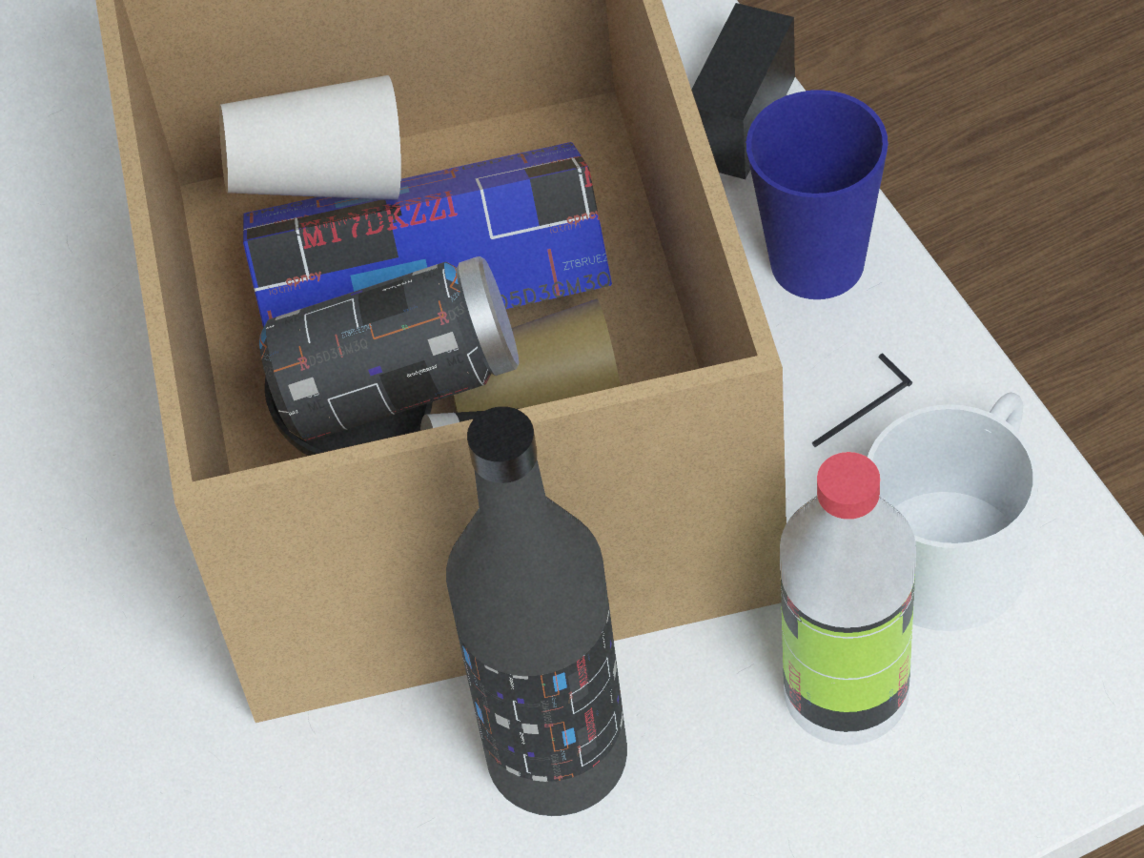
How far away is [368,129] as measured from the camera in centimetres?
150.2

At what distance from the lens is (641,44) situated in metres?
1.501

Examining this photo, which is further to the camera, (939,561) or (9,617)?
(9,617)

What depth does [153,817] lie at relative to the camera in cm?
143.6

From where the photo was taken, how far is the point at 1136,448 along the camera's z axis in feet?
8.357

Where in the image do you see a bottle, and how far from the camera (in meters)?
(535, 631), 1.264 meters

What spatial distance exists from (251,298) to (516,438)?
1.565ft

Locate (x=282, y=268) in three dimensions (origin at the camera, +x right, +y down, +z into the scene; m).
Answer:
(-0.165, -0.091, 1.526)

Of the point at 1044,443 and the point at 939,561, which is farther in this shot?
the point at 1044,443

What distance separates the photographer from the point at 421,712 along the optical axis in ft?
4.789

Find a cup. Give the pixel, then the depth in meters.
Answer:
(315, 142), 1.500 meters

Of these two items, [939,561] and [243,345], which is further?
[243,345]

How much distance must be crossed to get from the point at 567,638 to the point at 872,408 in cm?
34.2

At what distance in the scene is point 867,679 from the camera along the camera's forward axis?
1.371 m

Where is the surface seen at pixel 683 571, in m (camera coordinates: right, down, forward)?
(0.059, 0.076, 1.433)

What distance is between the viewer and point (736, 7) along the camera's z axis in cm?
166.3

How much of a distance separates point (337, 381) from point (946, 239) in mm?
1403

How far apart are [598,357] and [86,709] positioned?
34.4cm

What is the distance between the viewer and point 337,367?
4.616 feet
